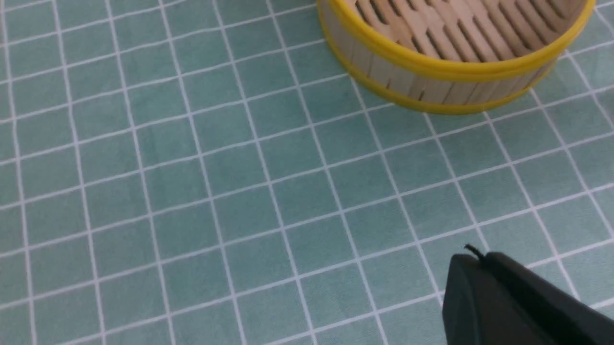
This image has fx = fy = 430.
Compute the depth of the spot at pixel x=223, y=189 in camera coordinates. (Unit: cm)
34.3 cm

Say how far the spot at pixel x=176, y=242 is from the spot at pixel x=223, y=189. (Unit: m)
0.054 m

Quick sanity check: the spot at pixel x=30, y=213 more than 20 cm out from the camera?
yes

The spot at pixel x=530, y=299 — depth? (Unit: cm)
9.3 cm

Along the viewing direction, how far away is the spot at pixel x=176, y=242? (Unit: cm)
32.9 cm

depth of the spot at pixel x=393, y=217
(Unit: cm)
33.3 cm

